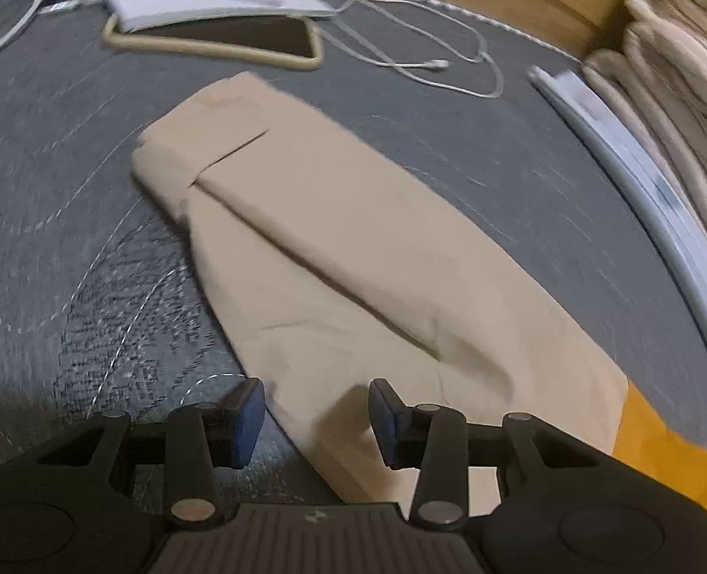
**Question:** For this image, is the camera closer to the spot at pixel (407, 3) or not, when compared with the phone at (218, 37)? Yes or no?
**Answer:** no

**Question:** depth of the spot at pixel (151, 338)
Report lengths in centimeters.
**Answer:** 14.5 centimeters

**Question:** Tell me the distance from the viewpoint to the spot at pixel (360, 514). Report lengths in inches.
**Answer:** 2.4 inches

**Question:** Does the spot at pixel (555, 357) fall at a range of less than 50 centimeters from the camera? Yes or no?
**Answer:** yes

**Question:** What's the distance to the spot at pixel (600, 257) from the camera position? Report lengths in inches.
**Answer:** 11.9 inches

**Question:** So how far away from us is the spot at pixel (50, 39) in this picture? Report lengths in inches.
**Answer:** 7.9 inches

